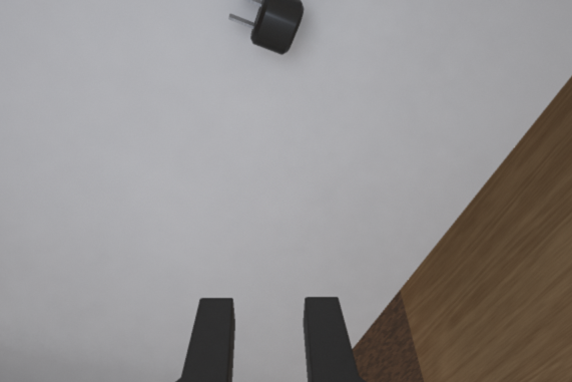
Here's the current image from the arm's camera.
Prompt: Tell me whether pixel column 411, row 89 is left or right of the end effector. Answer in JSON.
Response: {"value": "right"}

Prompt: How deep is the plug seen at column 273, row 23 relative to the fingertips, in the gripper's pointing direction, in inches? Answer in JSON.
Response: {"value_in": 7.6}

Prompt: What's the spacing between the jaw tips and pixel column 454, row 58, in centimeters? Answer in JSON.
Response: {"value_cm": 24.7}

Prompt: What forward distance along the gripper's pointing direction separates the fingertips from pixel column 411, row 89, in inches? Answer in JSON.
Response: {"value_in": 8.5}

